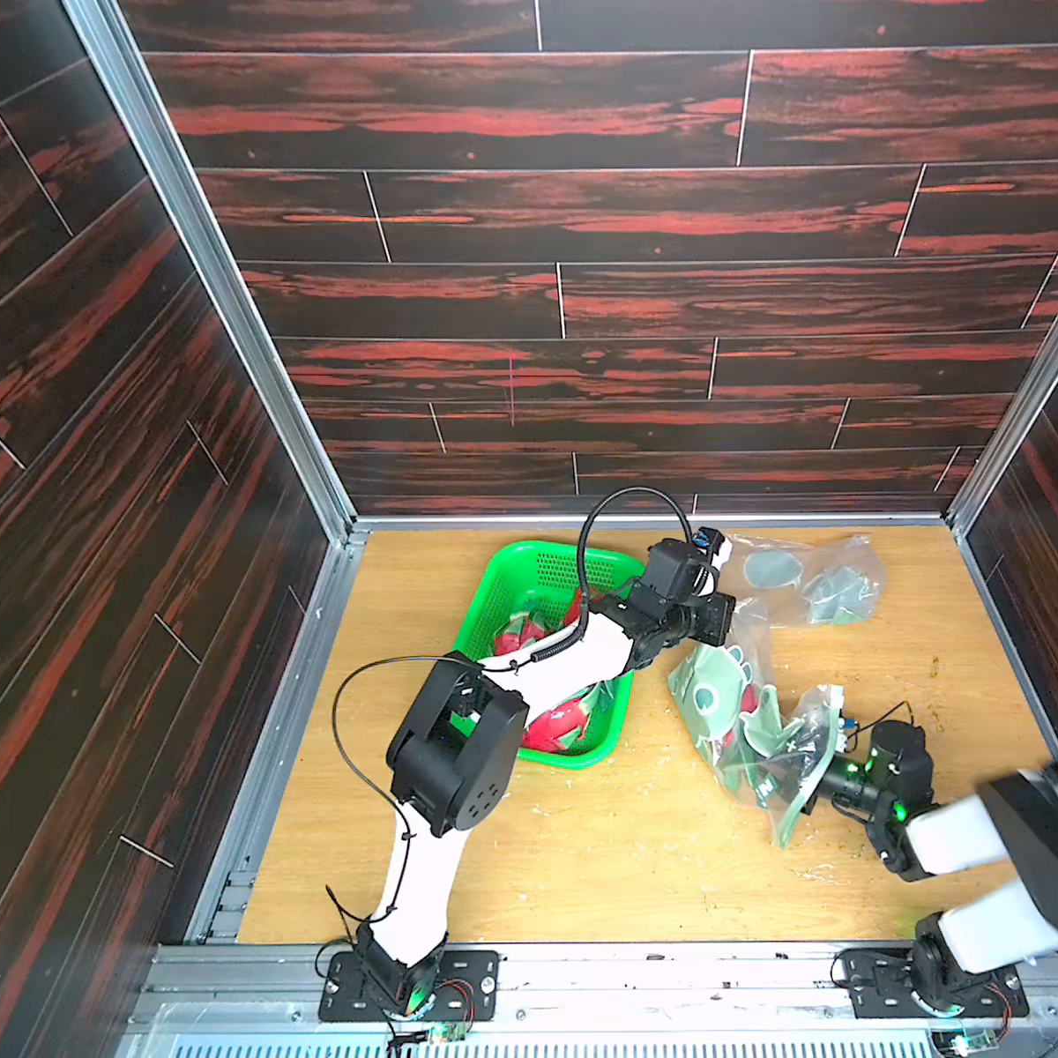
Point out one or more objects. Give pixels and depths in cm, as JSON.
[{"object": "aluminium front rail", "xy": [644, 1000], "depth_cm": 74.9}]
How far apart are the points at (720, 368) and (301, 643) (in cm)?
83.6
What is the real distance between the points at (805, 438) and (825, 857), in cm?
66.1
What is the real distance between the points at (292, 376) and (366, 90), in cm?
44.0
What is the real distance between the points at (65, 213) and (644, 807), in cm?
93.2
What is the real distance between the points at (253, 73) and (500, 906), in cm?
101.0
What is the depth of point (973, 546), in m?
1.26
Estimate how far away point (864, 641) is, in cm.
106.6
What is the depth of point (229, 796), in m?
0.93
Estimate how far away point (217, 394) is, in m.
0.90
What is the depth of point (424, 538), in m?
1.25
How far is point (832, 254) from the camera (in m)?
0.86
